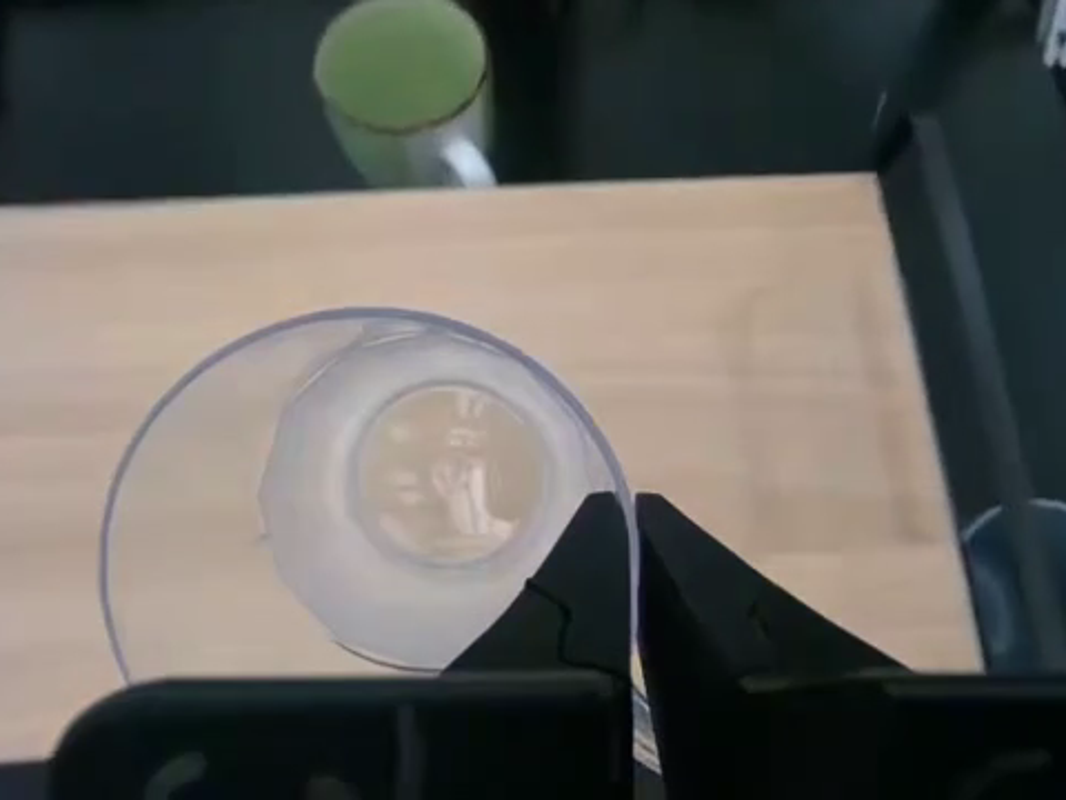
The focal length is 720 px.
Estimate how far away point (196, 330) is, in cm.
26.0
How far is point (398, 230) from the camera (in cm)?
27.4
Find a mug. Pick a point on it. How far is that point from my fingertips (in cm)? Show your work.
Where the fingertips would meet: pixel (629, 532), depth ~ 11.0 cm
Mug: pixel (403, 54), depth ~ 35.4 cm
Ahead = object depth - fingertip depth = 35.4 - 11.0 = 24.4 cm
Right of the fingertips ~ -8.9 cm
Down from the fingertips ~ -19.3 cm
Distance = sqrt(ahead**2 + right**2 + down**2) = sqrt(24.4**2 + (-8.9)**2 + (-19.3)**2) = 32.4 cm
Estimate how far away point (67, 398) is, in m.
0.252
